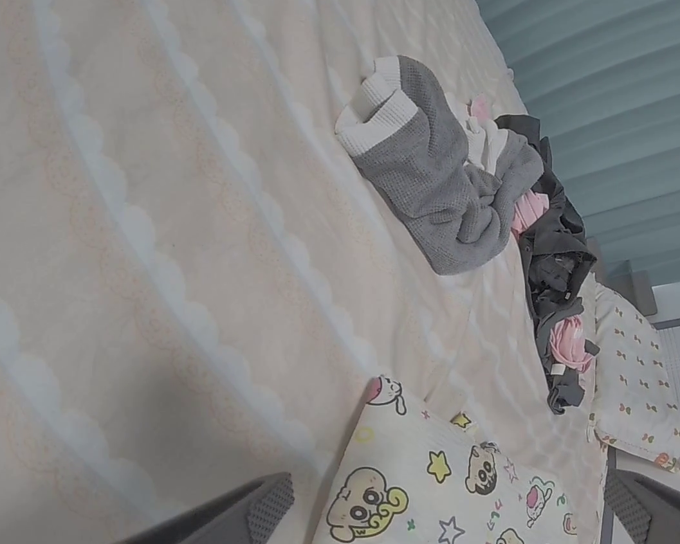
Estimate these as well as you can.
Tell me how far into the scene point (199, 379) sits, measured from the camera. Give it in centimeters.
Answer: Close to 16.5 cm.
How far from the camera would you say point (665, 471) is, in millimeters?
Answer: 559 mm.
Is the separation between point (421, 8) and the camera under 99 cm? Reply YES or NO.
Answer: YES.
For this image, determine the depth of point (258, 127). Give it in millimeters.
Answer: Maybe 230 mm.
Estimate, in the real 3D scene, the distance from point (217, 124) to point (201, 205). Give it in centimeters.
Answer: Somewhere around 5.8 cm.
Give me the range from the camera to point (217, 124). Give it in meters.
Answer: Looks like 0.210 m.
